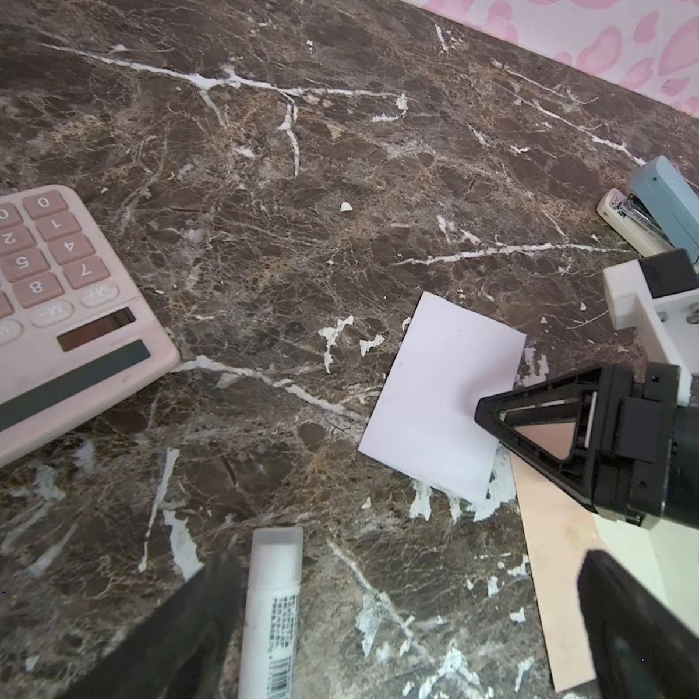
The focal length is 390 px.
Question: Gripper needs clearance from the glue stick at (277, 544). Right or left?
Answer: right

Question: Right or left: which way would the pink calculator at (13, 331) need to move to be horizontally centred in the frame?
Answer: right

